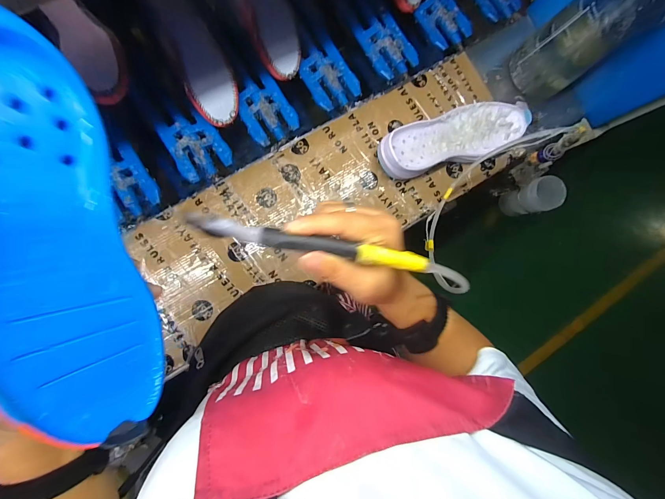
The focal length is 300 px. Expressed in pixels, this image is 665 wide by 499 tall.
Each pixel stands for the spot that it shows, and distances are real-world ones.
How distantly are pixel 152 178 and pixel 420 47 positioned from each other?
0.787 m

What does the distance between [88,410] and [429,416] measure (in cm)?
23.5

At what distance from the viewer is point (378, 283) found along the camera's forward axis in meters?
0.224

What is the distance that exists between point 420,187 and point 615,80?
0.435m

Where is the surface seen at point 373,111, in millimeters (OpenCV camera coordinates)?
(76, -253, 559)

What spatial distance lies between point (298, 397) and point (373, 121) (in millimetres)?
482

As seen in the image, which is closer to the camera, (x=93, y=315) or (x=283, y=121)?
(x=93, y=315)

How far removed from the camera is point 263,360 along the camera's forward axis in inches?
13.55

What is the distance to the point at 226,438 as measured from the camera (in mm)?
219

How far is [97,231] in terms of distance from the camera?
208 mm

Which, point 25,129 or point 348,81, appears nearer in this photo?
point 25,129

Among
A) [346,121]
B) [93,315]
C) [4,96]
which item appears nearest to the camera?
[4,96]

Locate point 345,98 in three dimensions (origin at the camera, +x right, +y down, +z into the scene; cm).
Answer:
(2.5, -29.1, 58.4)

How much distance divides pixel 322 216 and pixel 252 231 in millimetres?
50

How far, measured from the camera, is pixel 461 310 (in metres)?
1.310

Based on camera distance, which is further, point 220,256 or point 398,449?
point 220,256

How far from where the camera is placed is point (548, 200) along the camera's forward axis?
0.673m

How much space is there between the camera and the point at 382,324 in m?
0.313

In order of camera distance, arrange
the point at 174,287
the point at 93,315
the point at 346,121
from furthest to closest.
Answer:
1. the point at 346,121
2. the point at 174,287
3. the point at 93,315

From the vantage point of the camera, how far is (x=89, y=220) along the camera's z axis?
204mm

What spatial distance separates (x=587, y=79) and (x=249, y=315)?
2.618 ft

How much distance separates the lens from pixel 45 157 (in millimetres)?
189

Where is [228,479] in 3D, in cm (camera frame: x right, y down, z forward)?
(-6.6, 14.6, 19.3)
